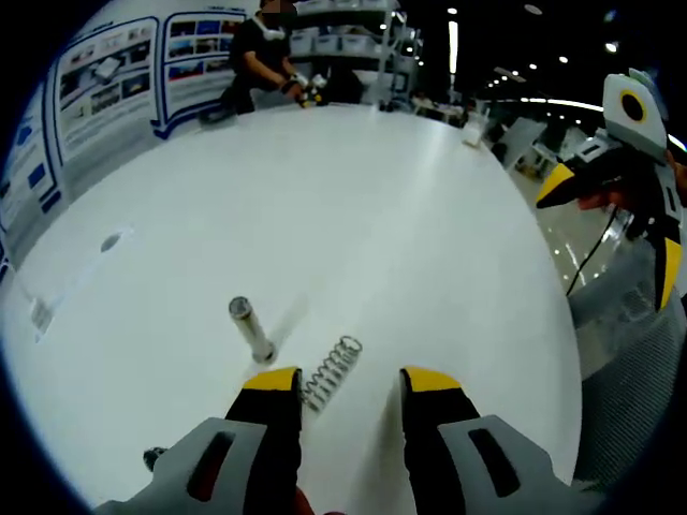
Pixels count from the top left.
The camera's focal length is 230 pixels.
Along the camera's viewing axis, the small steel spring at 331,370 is 13 cm out.
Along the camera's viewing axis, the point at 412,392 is 8 cm out.
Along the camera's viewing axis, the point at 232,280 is 17 cm out.
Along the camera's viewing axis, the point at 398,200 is 29 cm out.
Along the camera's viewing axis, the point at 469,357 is 14 cm out.
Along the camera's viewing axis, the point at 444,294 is 18 cm out.
